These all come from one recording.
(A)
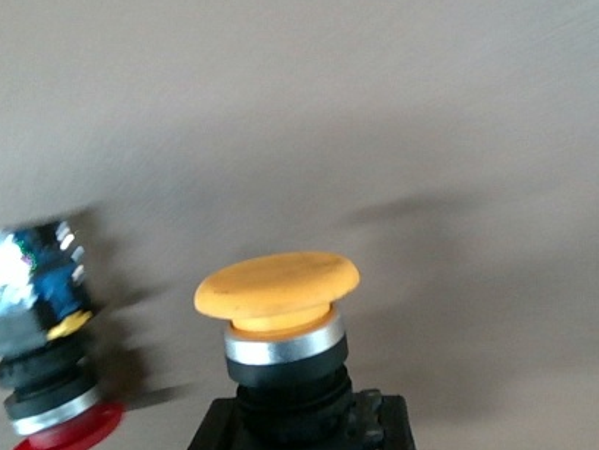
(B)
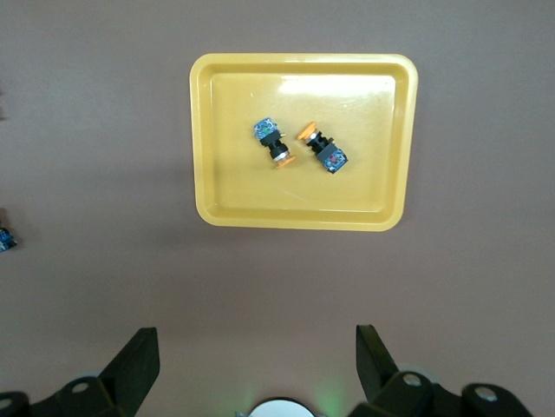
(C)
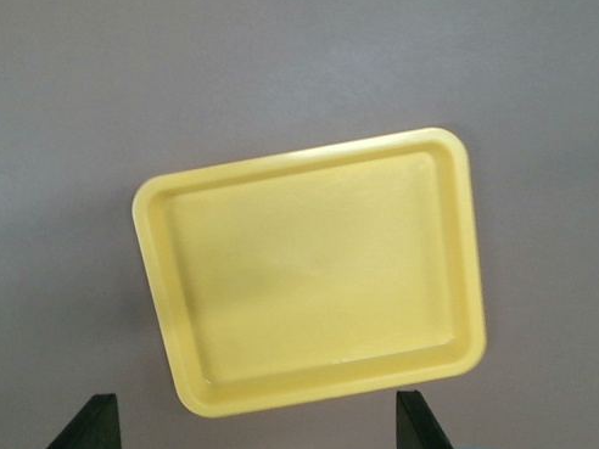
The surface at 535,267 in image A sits 17.6 centimeters from the camera.
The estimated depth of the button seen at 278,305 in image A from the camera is 12.1 centimeters.
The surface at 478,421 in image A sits 19.2 centimeters from the camera.
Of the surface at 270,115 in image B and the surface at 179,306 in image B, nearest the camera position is the surface at 270,115 in image B.
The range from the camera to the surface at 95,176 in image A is 19.9 centimeters.
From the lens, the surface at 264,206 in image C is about 49.0 centimeters away.
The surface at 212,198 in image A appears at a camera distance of 19.3 centimeters.
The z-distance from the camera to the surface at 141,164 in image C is 47.7 centimeters.
